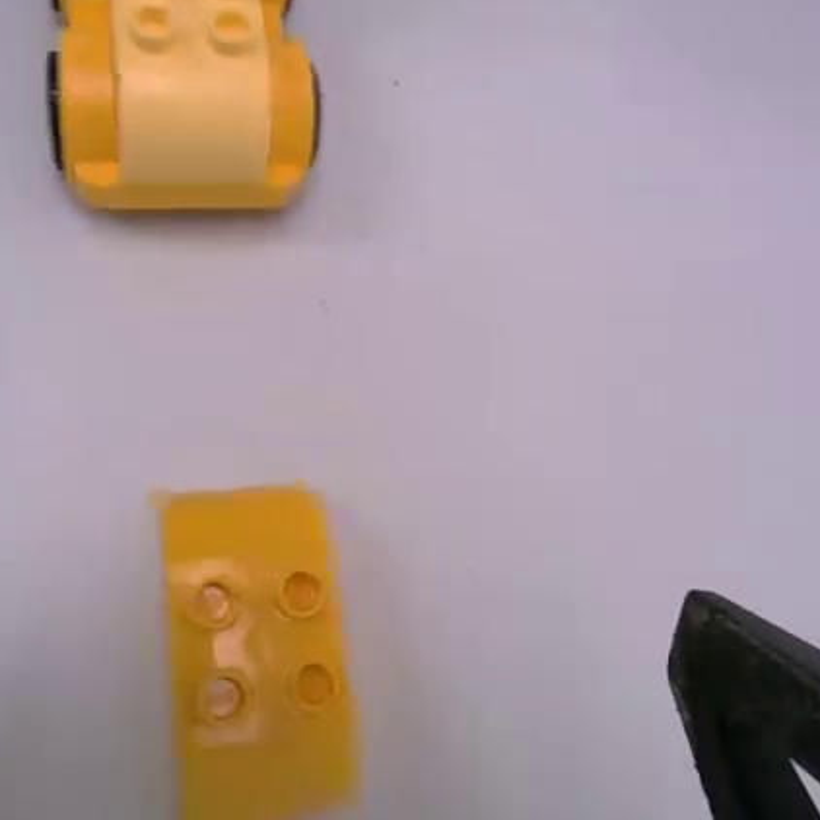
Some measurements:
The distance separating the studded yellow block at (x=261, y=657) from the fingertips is 1.6 in.
